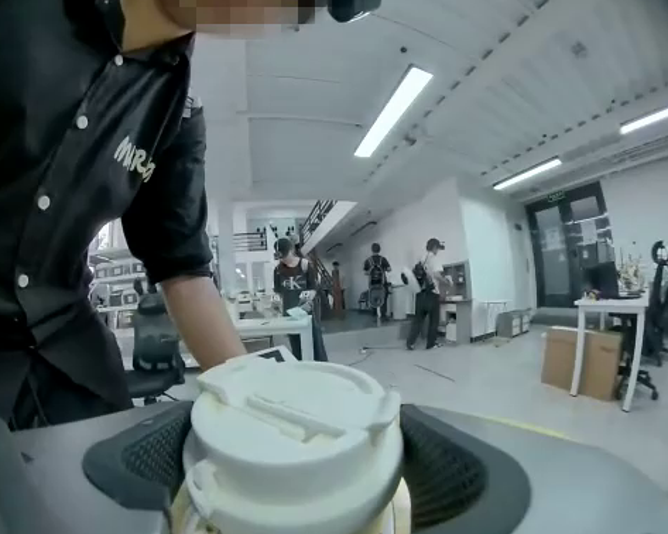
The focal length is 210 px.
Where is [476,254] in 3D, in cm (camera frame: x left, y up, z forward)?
(-243.4, 25.5, 345.7)

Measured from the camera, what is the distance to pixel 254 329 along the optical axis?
1580mm

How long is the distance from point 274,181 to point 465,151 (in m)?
3.06

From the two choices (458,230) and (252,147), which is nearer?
(252,147)

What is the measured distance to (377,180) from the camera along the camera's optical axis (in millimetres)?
3636

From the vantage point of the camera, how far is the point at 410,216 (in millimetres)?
4562

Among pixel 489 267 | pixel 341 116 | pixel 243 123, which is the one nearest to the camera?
pixel 243 123

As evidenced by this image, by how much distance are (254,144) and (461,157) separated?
3081 millimetres

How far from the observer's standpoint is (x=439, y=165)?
11.237 ft

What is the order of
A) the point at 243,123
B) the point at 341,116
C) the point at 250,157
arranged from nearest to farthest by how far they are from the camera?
the point at 243,123
the point at 341,116
the point at 250,157

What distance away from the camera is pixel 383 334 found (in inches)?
146.45

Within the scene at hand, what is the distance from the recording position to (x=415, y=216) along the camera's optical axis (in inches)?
174.08

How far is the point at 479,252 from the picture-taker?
11.443 ft

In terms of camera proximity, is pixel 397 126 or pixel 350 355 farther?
pixel 350 355

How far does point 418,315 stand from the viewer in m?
3.40

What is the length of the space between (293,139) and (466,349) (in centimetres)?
378.5

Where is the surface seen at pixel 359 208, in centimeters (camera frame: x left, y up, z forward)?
(-57.4, 129.7, 478.7)

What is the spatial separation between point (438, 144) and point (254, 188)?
9.574 ft

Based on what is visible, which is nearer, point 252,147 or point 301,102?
point 301,102

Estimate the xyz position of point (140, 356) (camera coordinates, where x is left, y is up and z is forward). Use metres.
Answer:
(1.659, -0.743, 1.277)

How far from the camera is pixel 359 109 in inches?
86.47

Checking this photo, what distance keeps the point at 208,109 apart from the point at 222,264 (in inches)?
86.94

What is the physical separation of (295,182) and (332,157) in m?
0.88
